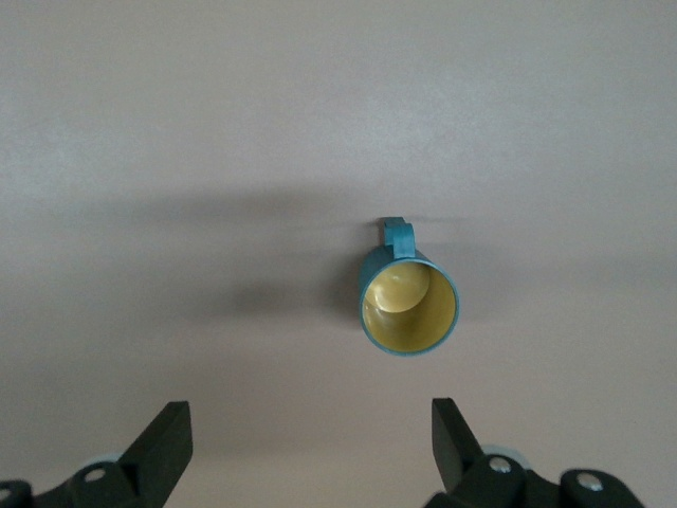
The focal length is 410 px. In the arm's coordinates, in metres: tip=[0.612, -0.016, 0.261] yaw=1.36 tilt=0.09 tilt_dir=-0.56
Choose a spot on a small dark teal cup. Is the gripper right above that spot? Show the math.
Small dark teal cup: at (407, 293)
Going straight down, the gripper lands at: (335, 262)
Gap right in the picture: about 0.075 m
Gap up in the picture: about -0.033 m
Picture right, in the arm's axes = (cos(yaw), sin(yaw)) = (cos(1.36), sin(1.36)) = (0.209, 0.978)
Picture up, in the arm's axes = (-sin(yaw), cos(yaw)) = (-0.978, 0.209)
Move = gap right * picture right + gap up * picture up = 0.075 * (0.209, 0.978) + (-0.033) * (-0.978, 0.209) = (0.048, 0.066) m
Goal = tip + move = (0.612, -0.016) + (0.048, 0.066) = (0.660, 0.050) m
Length of the move = sqrt(0.048^2 + 0.066^2) = 0.082 m
Lined up (within 0.02 m)? 0.082 >= 0.02, so no
